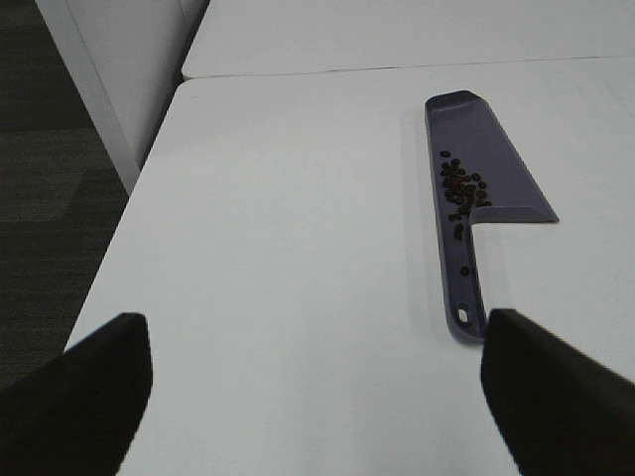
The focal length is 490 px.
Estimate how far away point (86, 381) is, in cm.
8.8
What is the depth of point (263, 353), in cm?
41.5
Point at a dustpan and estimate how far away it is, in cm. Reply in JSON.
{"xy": [495, 164], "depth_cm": 55.9}
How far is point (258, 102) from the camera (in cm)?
68.0
